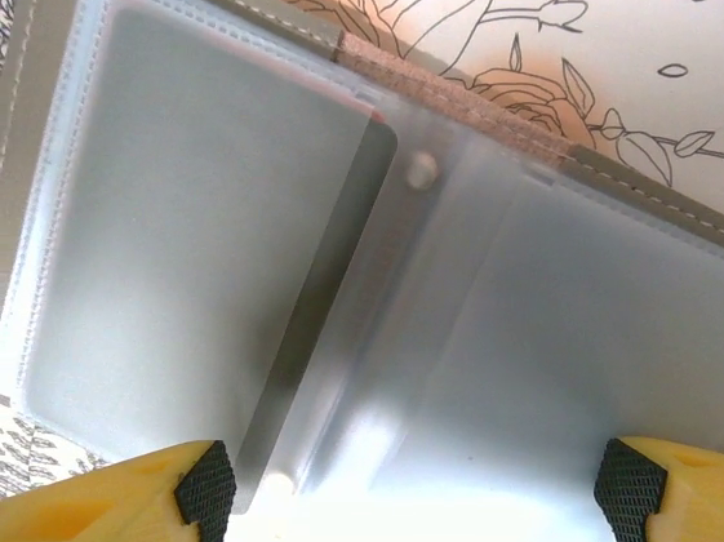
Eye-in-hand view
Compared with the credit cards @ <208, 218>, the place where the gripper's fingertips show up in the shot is lower.
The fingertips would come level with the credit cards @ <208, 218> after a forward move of 0.016 m.
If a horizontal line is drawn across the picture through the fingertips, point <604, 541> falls below it.
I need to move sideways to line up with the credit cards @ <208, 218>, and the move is 0.039 m left.
